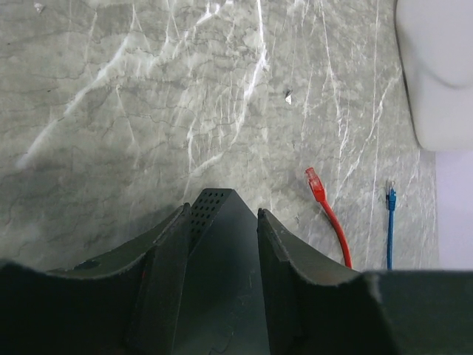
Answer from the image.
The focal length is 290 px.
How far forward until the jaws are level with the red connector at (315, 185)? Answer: The along-axis distance from the fingertips to the red connector at (315, 185) works out to 3.4 in.
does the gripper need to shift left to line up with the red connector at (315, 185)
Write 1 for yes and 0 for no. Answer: 0
